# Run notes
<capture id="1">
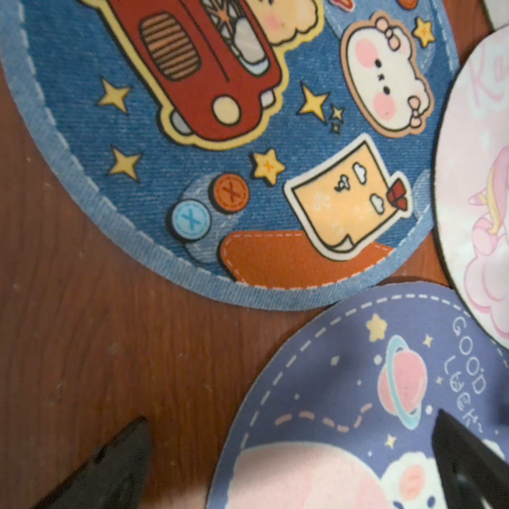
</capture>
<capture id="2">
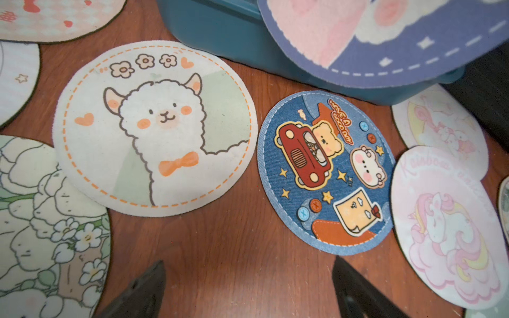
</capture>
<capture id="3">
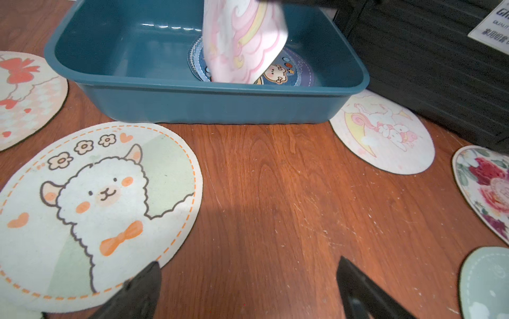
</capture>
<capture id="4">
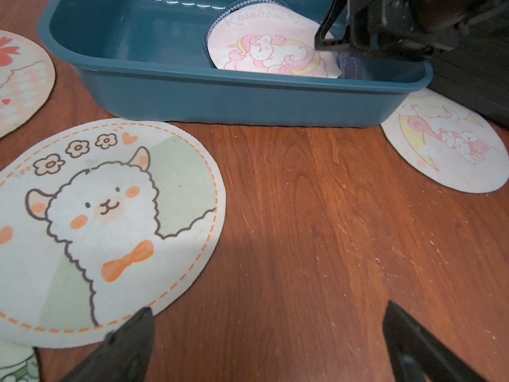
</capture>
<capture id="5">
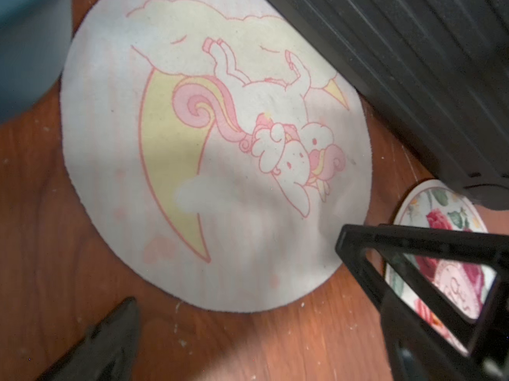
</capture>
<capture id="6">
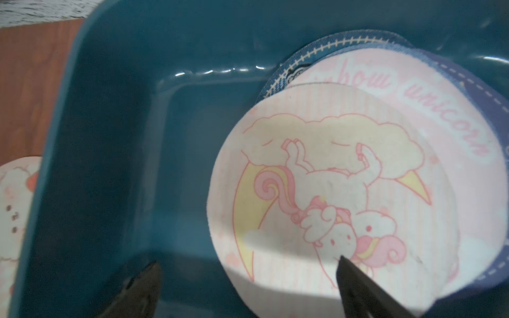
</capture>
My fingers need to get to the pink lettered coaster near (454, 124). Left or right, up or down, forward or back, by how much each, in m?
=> 0.142 m right, 0.055 m up and 0.060 m forward
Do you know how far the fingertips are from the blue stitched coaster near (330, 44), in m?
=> around 0.165 m
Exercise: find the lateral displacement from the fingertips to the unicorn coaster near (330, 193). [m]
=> 0.057 m right
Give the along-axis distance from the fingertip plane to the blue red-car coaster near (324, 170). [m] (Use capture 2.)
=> around 0.111 m
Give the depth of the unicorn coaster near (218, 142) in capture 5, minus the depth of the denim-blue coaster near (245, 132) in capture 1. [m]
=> 0.025 m
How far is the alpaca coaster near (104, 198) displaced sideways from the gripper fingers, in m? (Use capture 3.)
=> 0.141 m left
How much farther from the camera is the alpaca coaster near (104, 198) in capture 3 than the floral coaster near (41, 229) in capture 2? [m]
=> 0.045 m
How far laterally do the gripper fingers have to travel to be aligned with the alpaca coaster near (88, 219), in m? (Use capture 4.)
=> 0.138 m left
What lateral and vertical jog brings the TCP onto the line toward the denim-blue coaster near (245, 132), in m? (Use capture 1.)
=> 0.018 m left and 0.080 m up
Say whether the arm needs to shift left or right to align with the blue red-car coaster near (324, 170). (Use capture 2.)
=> right
